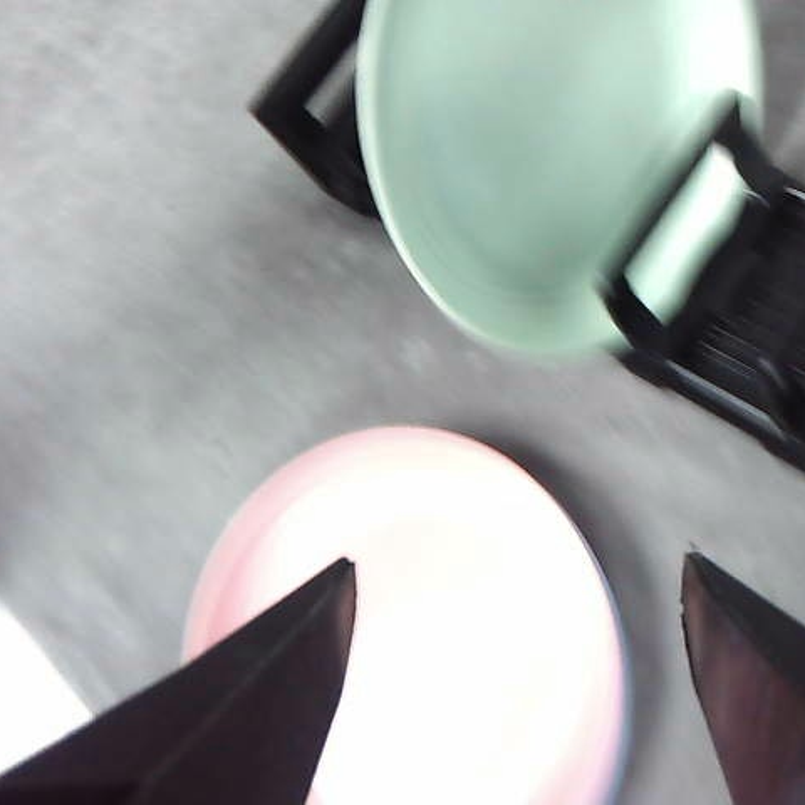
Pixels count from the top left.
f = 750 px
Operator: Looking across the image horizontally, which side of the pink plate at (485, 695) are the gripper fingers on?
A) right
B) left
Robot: A
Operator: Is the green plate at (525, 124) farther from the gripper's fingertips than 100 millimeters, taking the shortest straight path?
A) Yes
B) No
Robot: A
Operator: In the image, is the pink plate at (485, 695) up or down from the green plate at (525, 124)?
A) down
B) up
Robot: A
